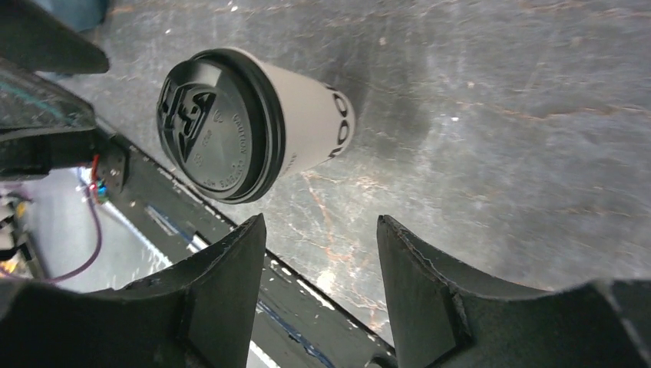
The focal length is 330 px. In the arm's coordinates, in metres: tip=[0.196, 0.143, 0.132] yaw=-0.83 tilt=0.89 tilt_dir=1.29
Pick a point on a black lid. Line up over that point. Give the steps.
Black lid: pixel (216, 130)
Going straight down, the gripper lands at: (411, 185)
Error right in the image ≈ -0.068 m
Error up in the image ≈ 0.040 m
Image right, in the arm's axes = (cos(yaw), sin(yaw)) = (cos(-0.83), sin(-0.83)) = (0.675, -0.738)
Image up, in the arm's axes = (-sin(yaw), cos(yaw)) = (0.738, 0.675)
Move = error right × image right + error up × image up = -0.068 × (0.675, -0.738) + 0.040 × (0.738, 0.675) = (-0.016, 0.077) m
Target = tip + move = (0.196, 0.143) + (-0.016, 0.077) = (0.180, 0.220) m
Length of the move = √((-0.016)² + 0.077²) = 0.079 m
Lined up to begin with (within 0.02 m)? 0.079 ≥ 0.02, so no
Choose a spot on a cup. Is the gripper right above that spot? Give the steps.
Cup: pixel (256, 122)
Going straight down, the gripper lands at: (411, 185)
Error right in the image ≈ -0.042 m
Error up in the image ≈ 0.045 m
Image right, in the arm's axes = (cos(yaw), sin(yaw)) = (cos(-0.83), sin(-0.83)) = (0.675, -0.738)
Image up, in the arm's axes = (-sin(yaw), cos(yaw)) = (0.738, 0.675)
Move = error right × image right + error up × image up = -0.042 × (0.675, -0.738) + 0.045 × (0.738, 0.675) = (0.005, 0.061) m
Target = tip + move = (0.196, 0.143) + (0.005, 0.061) = (0.201, 0.204) m
Length of the move = √(0.005² + 0.061²) = 0.061 m
Lined up (within 0.02 m)? 0.061 ≥ 0.02, so no
